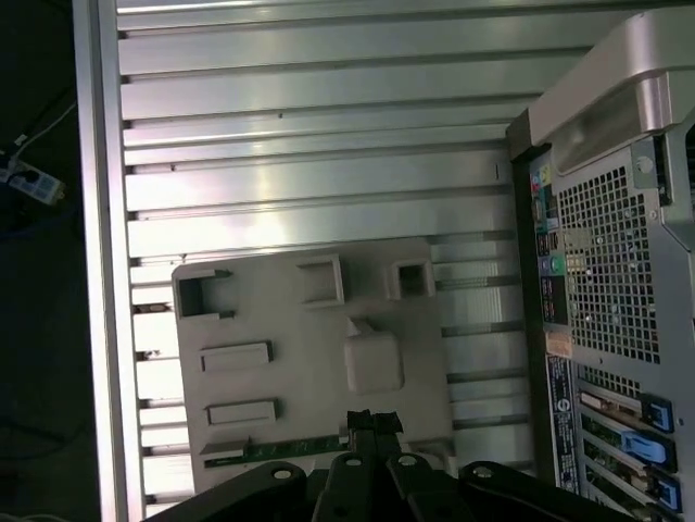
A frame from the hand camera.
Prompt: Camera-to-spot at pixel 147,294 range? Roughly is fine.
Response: 0.36 m

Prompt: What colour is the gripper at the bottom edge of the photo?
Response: The gripper is black.

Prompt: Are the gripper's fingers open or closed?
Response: The gripper's fingers appear to be closed, with their tips together.

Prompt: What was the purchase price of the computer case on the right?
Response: The purchase price of the computer case cannot be determined from the photo.

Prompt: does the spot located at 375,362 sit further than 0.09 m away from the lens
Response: yes

